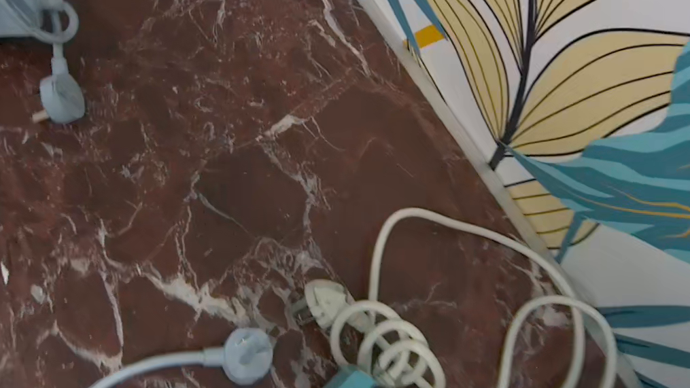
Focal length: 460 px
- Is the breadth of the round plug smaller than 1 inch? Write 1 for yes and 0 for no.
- 0
